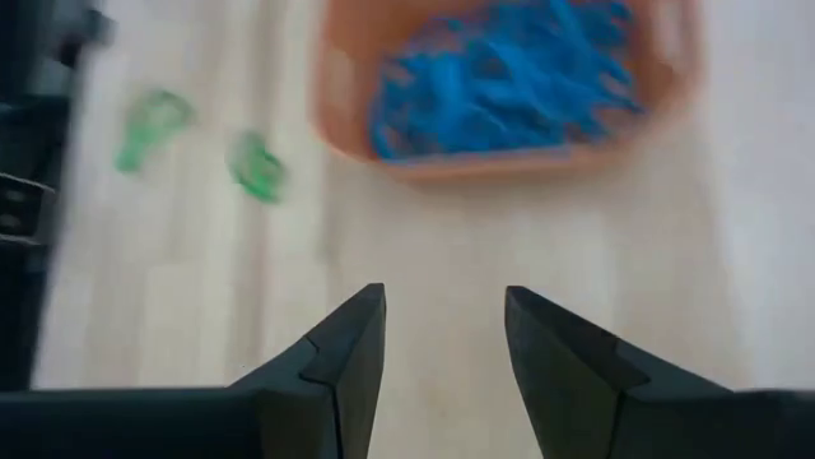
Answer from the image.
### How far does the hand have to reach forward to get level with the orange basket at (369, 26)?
14.4 cm.

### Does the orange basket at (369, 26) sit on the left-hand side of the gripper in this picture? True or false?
True.

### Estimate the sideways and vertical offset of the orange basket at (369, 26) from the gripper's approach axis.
Left by 3.1 cm / up by 8.0 cm.

